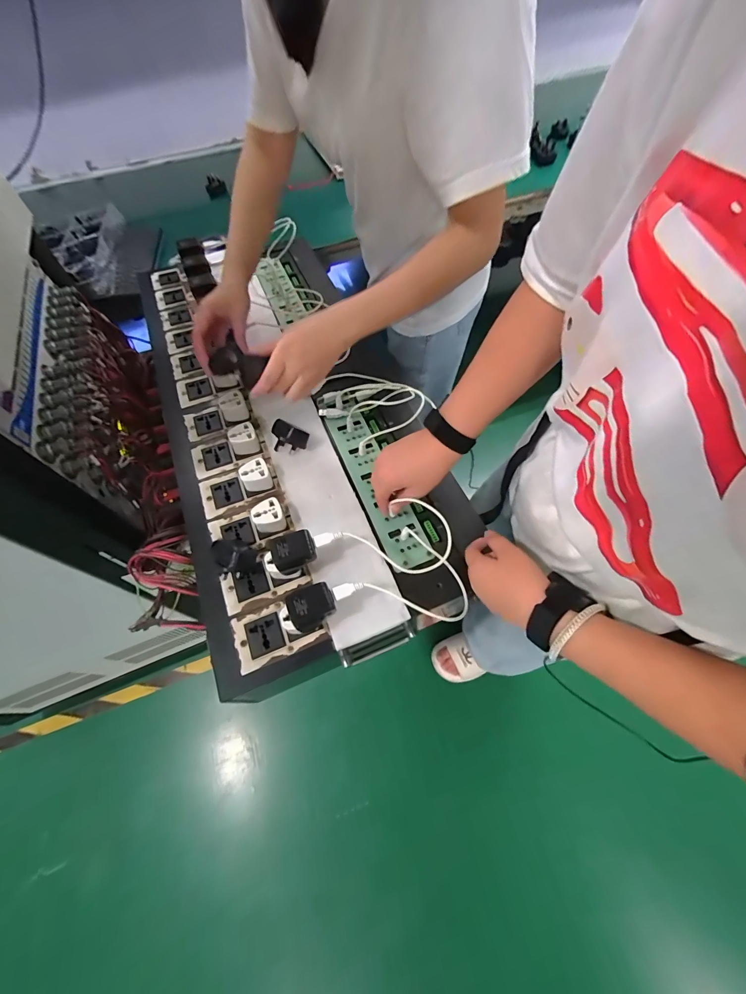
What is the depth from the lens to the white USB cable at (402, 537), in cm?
45.9
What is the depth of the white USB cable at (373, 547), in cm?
42.7
